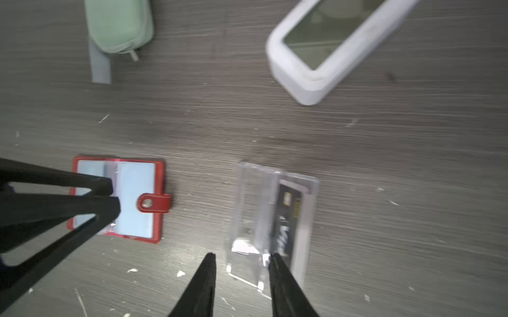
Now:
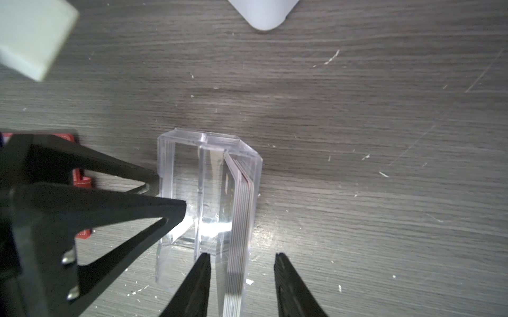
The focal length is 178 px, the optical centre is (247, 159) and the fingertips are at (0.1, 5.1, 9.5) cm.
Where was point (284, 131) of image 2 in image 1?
[319, 168]
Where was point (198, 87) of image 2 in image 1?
[259, 136]
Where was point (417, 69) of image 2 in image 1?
[409, 133]
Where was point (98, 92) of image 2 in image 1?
[187, 134]
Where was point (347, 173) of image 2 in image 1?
[367, 201]
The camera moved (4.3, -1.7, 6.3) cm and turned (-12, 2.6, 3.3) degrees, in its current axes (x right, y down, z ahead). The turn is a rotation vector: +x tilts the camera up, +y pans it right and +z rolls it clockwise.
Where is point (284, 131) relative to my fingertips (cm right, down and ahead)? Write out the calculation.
In image 1: (319, 168)
Lens distortion: small
Corrected for the turn = (319, 168) rotated by (12, -2.6, -3.3) degrees = (310, 127)
Parallax in x = 310 - 284 = 26 px
Pixels from centre = 310 - 247 = 63 px
Depth = (focal length * move right - pixels from centre * move ahead) / parallax = (178 * 4.3 - 63 * 6.3) / 26 = (765.4 - 396.9) / 26 = 368.5 / 26 = 14.2 cm
Right of the camera = (x - centre x) * depth / focal length = (284 - 247) * 14.2 / 178 = 3.0 cm
Down from the camera = (y - centre y) * depth / focal length = (131 - 159) * 14.2 / 178 = -2.2 cm
From the fingertips = (right, down, depth) - fingertips = (3.0, -2.2, 14.2) - (0.1, 5.1, 9.5) = (2.9, -7.3, 4.7) cm
Would the fingertips close on that exact spot? no
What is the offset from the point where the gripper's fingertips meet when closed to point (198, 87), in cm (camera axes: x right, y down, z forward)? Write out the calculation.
In image 1: (259, 136)
Lens distortion: small
Corrected for the turn = (259, 136) rotated by (12, -2.6, -3.3) degrees = (249, 96)
Parallax in x = 249 - 198 = 51 px
Pixels from centre = 249 - 247 = 2 px
Depth = (focal length * move right - pixels from centre * move ahead) / parallax = (178 * 4.3 - 2 * 6.3) / 51 = (765.4 - 12.6) / 51 = 752.8 / 51 = 14.8 cm
Right of the camera: about -4.1 cm
Down from the camera: about -5.5 cm
From the fingertips = (right, down, depth) - fingertips = (-4.1, -5.5, 14.8) - (0.1, 5.1, 9.5) = (-4.2, -10.6, 5.3) cm
Would the fingertips close on that exact spot? no
